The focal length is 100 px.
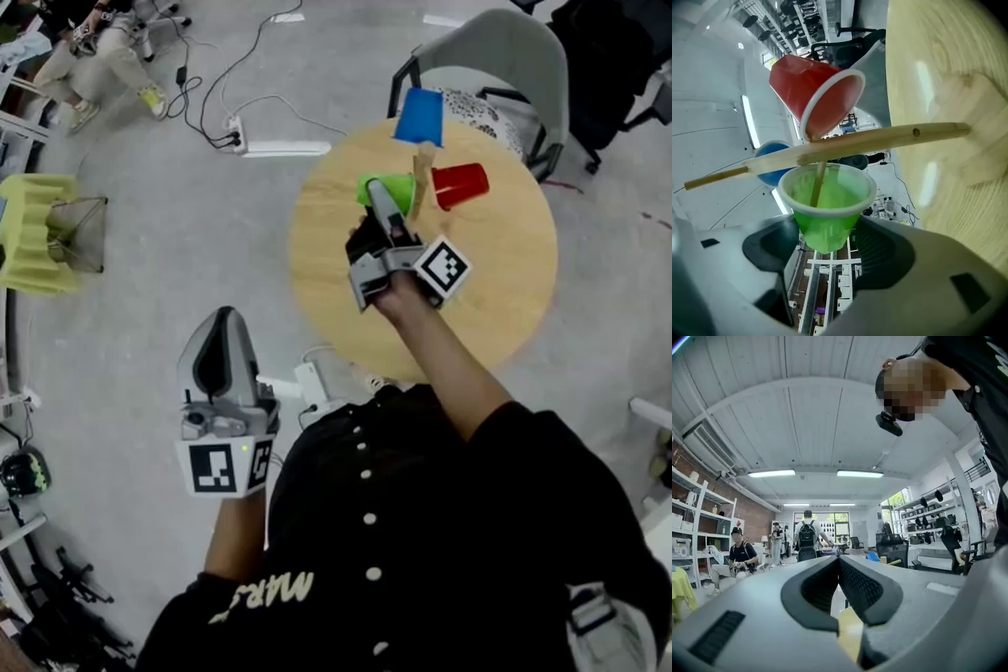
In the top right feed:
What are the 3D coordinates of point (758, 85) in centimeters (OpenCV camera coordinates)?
(-230.2, -247.6, 177.3)

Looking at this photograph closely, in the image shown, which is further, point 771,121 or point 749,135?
point 771,121

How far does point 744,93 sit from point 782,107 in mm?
2401

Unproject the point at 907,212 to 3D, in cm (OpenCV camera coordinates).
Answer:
(103.9, 66.7, 132.9)

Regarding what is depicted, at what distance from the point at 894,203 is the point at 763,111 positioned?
13.345ft

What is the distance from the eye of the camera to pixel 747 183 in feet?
5.25

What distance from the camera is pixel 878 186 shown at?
8.293 feet

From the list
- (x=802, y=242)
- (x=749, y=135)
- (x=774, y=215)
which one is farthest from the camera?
(x=802, y=242)

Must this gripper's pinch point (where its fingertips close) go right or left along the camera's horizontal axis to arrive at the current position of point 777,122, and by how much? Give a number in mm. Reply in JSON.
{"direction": "left", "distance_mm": 2195}

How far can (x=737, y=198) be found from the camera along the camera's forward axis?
1.29 m

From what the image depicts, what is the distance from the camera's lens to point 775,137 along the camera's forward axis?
2873 mm

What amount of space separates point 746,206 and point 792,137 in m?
3.26

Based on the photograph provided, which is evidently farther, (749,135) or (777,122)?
(777,122)

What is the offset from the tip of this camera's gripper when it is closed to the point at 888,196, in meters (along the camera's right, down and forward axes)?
(1.057, 0.543, 1.878)

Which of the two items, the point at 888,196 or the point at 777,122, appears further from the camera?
the point at 777,122

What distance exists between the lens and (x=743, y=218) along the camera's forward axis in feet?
4.39

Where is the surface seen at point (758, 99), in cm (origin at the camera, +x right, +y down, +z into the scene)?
(-225.1, -195.9, 189.7)

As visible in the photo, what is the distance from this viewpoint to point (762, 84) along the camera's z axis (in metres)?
1.93

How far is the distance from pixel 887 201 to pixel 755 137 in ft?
10.20

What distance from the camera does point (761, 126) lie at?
7.028 ft

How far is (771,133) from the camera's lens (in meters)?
2.61

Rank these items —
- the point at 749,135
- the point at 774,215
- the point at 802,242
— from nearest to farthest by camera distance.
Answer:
the point at 749,135 < the point at 774,215 < the point at 802,242

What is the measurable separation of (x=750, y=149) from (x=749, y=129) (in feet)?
1.97

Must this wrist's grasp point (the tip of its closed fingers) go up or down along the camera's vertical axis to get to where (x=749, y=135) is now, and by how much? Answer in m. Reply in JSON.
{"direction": "up", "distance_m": 0.692}

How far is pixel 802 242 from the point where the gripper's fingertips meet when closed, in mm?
4090

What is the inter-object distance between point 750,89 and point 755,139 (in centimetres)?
156.4

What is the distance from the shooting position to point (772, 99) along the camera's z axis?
259.4cm
